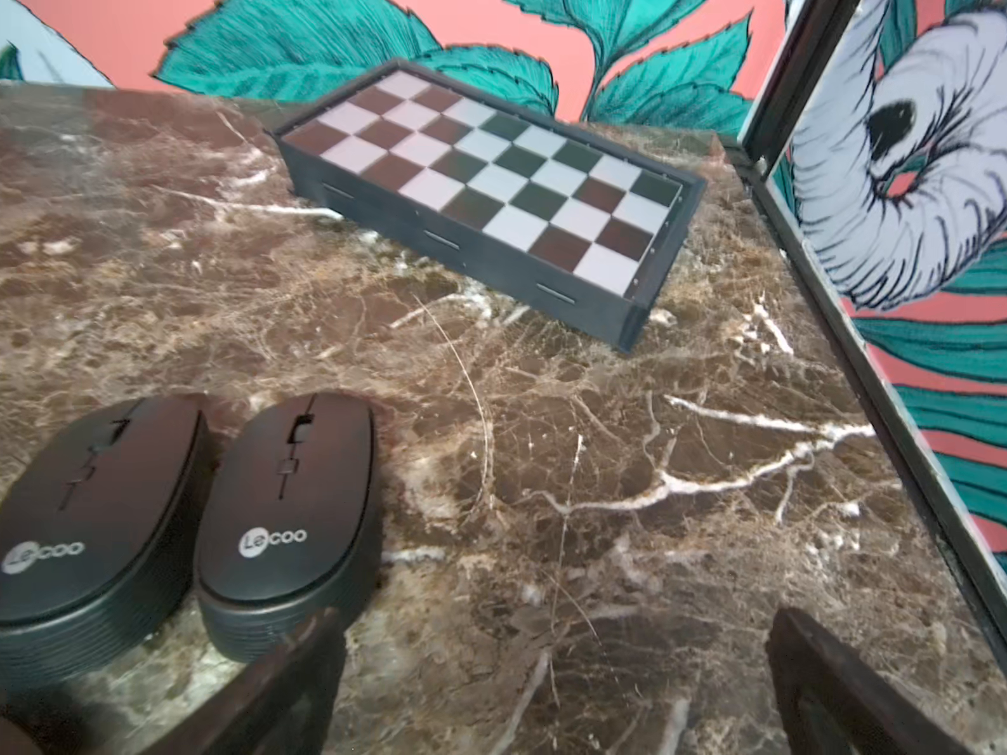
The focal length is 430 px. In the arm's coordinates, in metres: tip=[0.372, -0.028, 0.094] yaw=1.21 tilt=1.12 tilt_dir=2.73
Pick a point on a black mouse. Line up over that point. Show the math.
Black mouse: at (290, 526)
Where the gripper would land: (531, 671)
Error right in the image: about -0.089 m
Error up in the image: about 0.036 m
Image right, in the arm's axes = (cos(yaw), sin(yaw)) = (cos(1.21), sin(1.21)) = (0.353, 0.936)
Image up, in the arm's axes = (-sin(yaw), cos(yaw)) = (-0.936, 0.353)
Move = error right * image right + error up * image up = -0.089 * (0.353, 0.936) + 0.036 * (-0.936, 0.353) = (-0.065, -0.071) m
Goal = tip + move = (0.372, -0.028) + (-0.065, -0.071) = (0.307, -0.099) m
Length of the move = sqrt((-0.065)^2 + (-0.071)^2) = 0.096 m
Lined up before moving (within 0.02 m)? 0.096 >= 0.02, so no
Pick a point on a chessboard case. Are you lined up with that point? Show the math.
Chessboard case: at (607, 315)
Where the gripper would land: (531, 671)
Error right in the image: about 0.033 m
Error up in the image: about 0.150 m
Image right, in the arm's axes = (cos(yaw), sin(yaw)) = (cos(1.21), sin(1.21)) = (0.353, 0.936)
Image up, in the arm's axes = (-sin(yaw), cos(yaw)) = (-0.936, 0.353)
Move = error right * image right + error up * image up = 0.033 * (0.353, 0.936) + 0.150 * (-0.936, 0.353) = (-0.129, 0.084) m
Goal = tip + move = (0.372, -0.028) + (-0.129, 0.084) = (0.243, 0.056) m
Length of the move = sqrt((-0.129)^2 + 0.084^2) = 0.154 m
Lined up (within 0.02 m)? 0.154 >= 0.02, so no
